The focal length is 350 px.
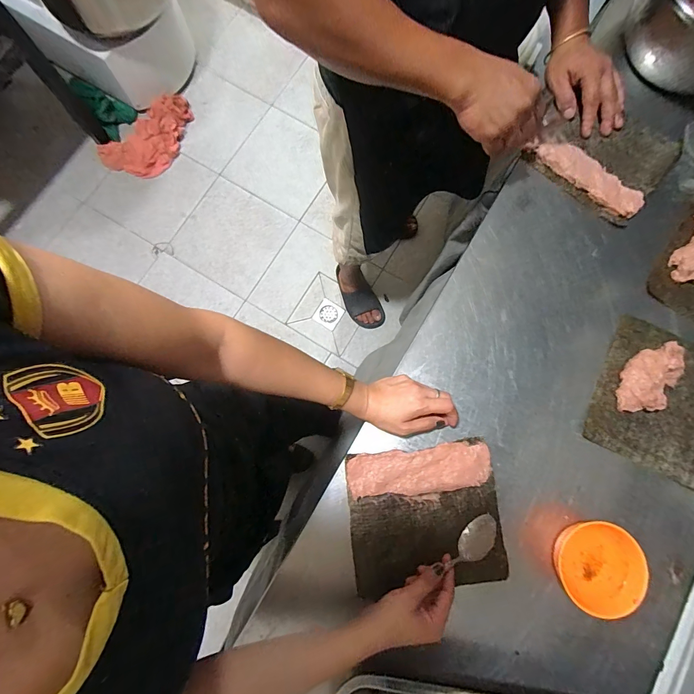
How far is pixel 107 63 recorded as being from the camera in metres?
1.343

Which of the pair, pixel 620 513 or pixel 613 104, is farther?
pixel 613 104

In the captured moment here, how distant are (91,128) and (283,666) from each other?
6.596ft

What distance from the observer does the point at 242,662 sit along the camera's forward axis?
1.199 ft

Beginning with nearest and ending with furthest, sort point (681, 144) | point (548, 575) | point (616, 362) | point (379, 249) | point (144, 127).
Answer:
point (548, 575) → point (616, 362) → point (681, 144) → point (379, 249) → point (144, 127)

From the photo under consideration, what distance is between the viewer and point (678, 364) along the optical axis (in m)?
0.494

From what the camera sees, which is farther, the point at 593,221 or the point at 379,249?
the point at 379,249

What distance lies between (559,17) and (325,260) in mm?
997

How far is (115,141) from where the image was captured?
1469 mm

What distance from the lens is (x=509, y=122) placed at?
0.452 meters

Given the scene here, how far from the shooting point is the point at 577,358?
52.0 centimetres

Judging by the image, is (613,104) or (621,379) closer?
(621,379)

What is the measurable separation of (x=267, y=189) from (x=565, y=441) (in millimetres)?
1443

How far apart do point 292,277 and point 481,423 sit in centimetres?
107.7

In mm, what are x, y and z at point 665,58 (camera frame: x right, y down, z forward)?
(514, -465, 563)

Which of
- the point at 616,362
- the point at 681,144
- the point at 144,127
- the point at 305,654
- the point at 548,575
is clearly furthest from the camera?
the point at 144,127

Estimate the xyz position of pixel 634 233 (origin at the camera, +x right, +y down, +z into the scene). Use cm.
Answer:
(45.4, -17.9, 55.2)

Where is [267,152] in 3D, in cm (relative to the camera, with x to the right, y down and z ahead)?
(-34.5, -84.4, 151.7)

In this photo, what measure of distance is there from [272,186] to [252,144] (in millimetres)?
212

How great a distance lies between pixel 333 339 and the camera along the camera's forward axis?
4.562 ft

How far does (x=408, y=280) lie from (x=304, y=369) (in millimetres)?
1088

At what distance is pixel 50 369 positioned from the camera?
181 millimetres

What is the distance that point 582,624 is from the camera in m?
0.457
